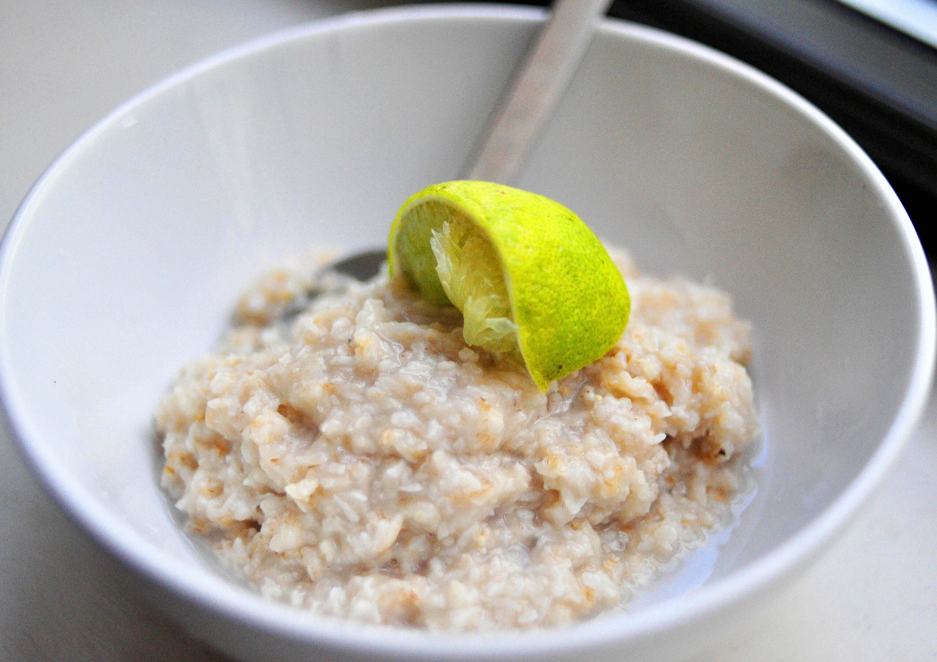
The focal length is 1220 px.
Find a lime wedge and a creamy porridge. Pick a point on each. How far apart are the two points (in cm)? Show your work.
Lime wedge: pixel (512, 273), depth ~ 21.1 cm
Creamy porridge: pixel (455, 454), depth ~ 21.5 cm
Offset in the image plane ~ 3.3 cm
Depth offset = 21.5 - 21.1 = 0.4 cm
Distance = sqrt(offset in the image plane**2 + depth offset**2) = sqrt(3.3**2 + 0.4**2) = 3.3 cm
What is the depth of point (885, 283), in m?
0.23
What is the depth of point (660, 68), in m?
0.28
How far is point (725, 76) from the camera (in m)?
0.27
